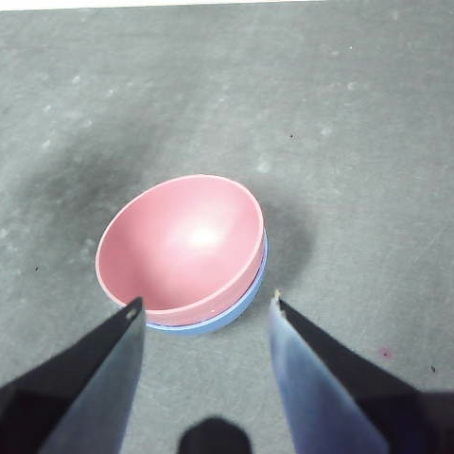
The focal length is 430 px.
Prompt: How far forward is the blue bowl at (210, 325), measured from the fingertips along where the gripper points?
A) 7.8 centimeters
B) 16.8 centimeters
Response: B

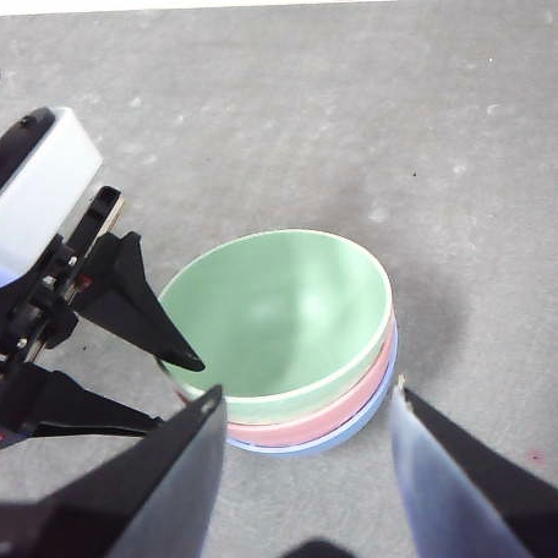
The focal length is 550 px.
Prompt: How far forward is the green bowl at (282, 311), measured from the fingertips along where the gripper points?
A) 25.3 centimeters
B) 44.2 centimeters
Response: A

